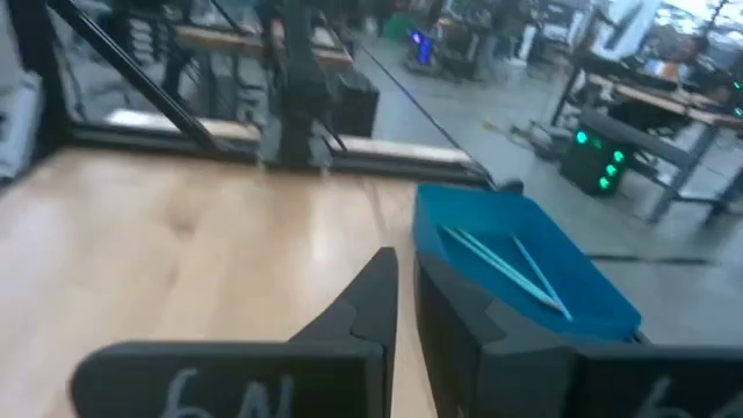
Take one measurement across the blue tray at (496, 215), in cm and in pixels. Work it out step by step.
Physical size ~ 29.5 cm
Edges: (418, 191), (639, 326)
Size in the image = sqrt((639 - 418)**2 + (326 - 191)**2) = 259 px
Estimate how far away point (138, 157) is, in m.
0.593
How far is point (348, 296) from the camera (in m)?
0.073
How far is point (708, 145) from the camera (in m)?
2.615
